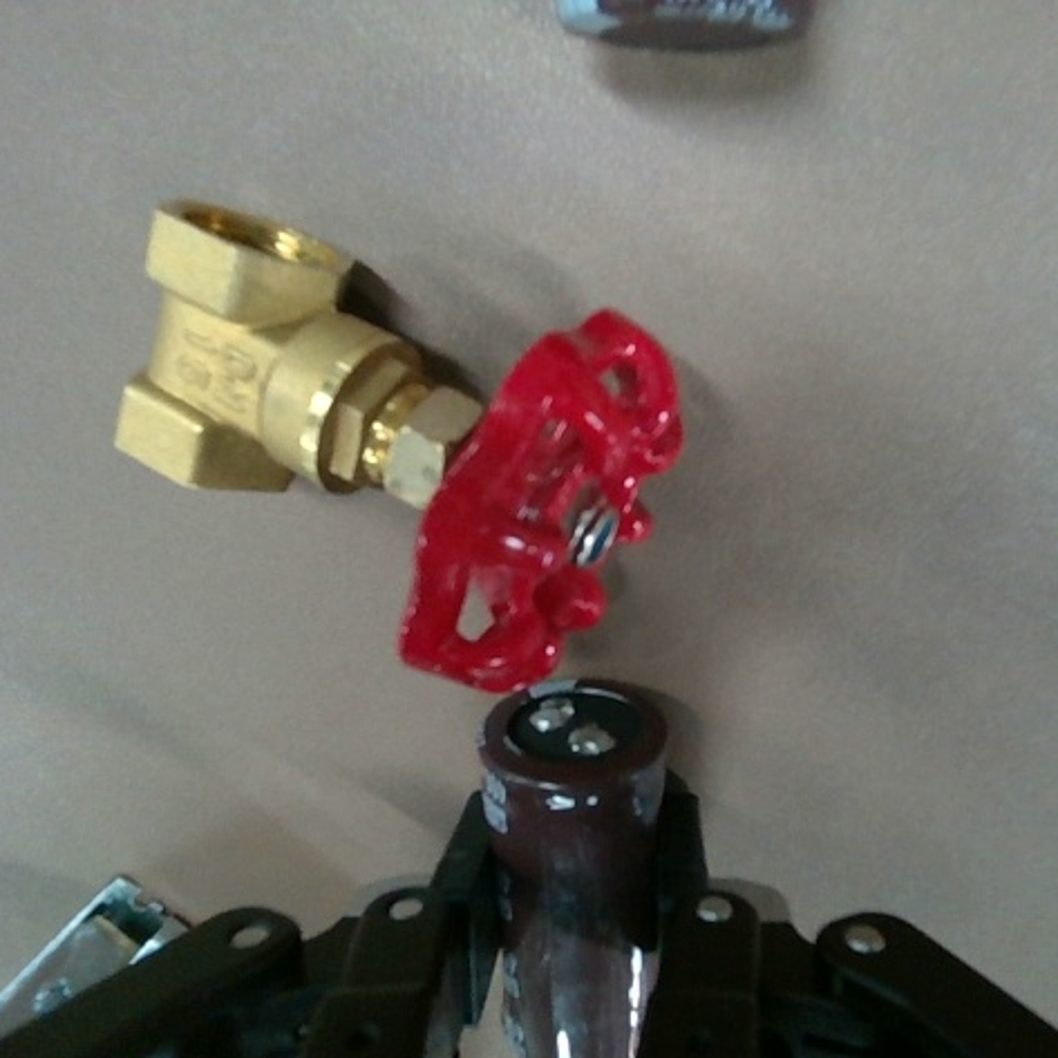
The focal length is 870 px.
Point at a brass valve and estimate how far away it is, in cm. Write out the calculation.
Location: (249, 347)
Endpoints: (155, 338), (466, 392)
Size in the image = sqrt((466 - 155)^2 + (392 - 338)^2) = 316 px
Physical size: about 4.2 cm
Depth = focal length * physical size / size in the image = 870 * 4.2 / 316 = 11.6 cm
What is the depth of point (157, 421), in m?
0.115
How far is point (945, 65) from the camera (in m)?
0.113
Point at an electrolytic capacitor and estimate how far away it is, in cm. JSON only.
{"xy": [573, 772], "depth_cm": 12.9}
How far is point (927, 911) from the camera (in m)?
0.162
